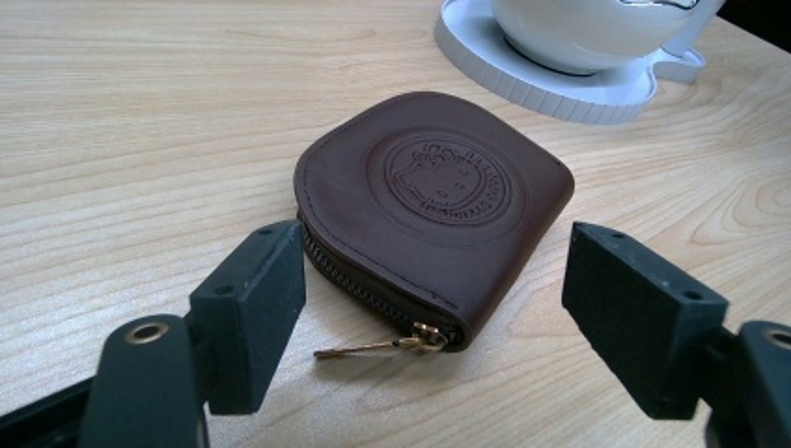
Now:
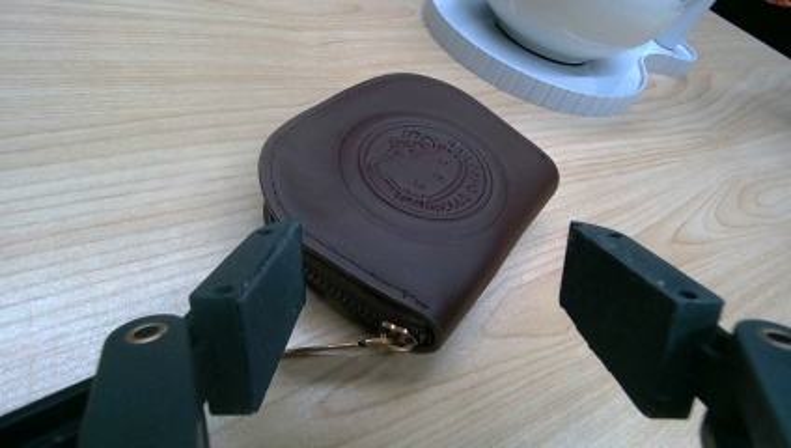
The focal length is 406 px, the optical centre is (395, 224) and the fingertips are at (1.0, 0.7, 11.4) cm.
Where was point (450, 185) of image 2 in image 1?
[471, 194]
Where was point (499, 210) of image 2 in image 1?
[518, 215]
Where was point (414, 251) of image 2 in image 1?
[441, 255]
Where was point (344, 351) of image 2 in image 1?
[378, 352]
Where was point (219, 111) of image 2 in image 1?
[250, 133]
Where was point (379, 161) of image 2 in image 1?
[404, 174]
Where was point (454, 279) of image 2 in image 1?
[479, 280]
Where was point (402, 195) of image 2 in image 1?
[426, 204]
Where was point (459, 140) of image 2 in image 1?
[478, 152]
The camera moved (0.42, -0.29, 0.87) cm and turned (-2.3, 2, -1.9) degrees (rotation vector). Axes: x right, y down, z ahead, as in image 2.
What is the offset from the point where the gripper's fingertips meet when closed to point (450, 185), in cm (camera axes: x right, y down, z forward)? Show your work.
Match in image 1: (471, 194)
Lens distortion: small
Without the rotation = (471, 194) rotated by (2.3, -2, 1.9) degrees = (458, 180)
Disparity in x = 458 - 450 = 8 px, too small to triangulate
Depth by eye ≈ 14.3 cm
Right of the camera = (x - centre x) × depth / focal length = (450 - 395) × 14.3 / 406 = 1.9 cm
Down from the camera = (y - centre y) × depth / focal length = (185 - 224) × 14.3 / 406 = -1.4 cm
From the fingertips = (right, down, depth) - fingertips = (1.9, -1.4, 14.3) - (1.0, 0.7, 11.4) = (0.9, -2.1, 2.9) cm
Between the fingers? no
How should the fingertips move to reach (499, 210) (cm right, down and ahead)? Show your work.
Match in image 1: (518, 215)
Lens distortion: small
Without the rotation = (518, 215) rotated by (2.3, -2, 1.9) degrees = (503, 203)
Disparity in y = 203 - 210 = -7 px, too small to triangulate
Depth by eye ≈ 14.2 cm
Right of the camera = (x - centre x) × depth / focal length = (499 - 395) × 14.2 / 406 = 3.6 cm
Down from the camera = (y - centre y) × depth / focal length = (210 - 224) × 14.2 / 406 = -0.5 cm
From the fingertips = (right, down, depth) - fingertips = (3.6, -0.5, 14.2) - (1.0, 0.7, 11.4) = (2.6, -1.2, 2.8) cm
Between the fingers? no
